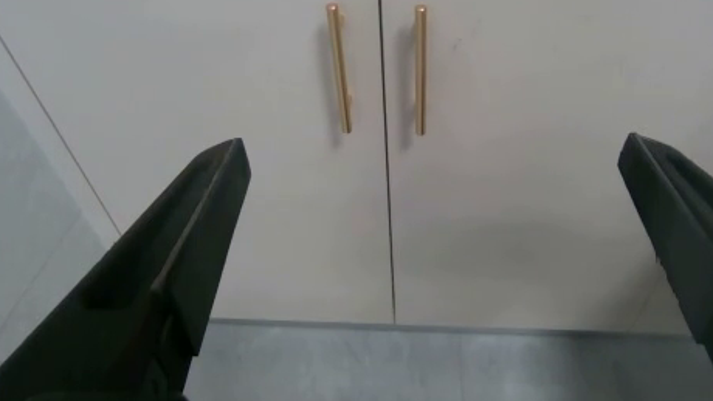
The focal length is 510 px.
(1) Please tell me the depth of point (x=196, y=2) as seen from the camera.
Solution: 48.9 cm
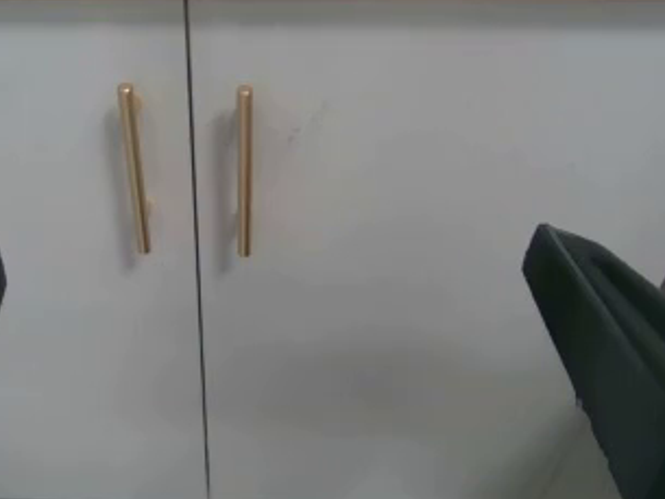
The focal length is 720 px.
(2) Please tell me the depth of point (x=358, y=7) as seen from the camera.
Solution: 47.2 cm
